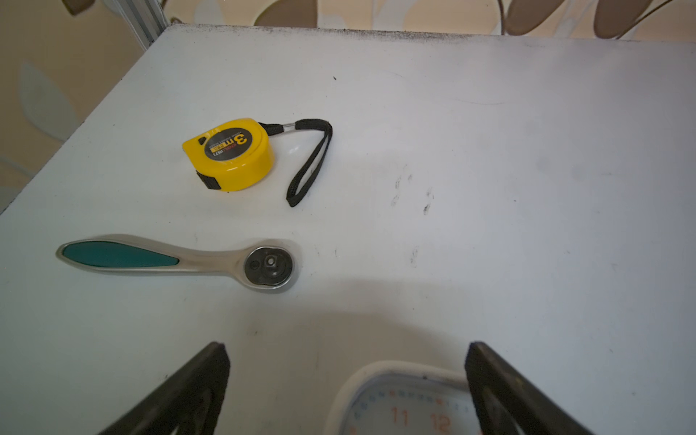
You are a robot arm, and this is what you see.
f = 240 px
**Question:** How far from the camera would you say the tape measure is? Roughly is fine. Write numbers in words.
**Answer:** seventeen centimetres

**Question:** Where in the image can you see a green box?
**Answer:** green box not visible

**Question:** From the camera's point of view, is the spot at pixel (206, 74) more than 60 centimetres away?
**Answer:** no

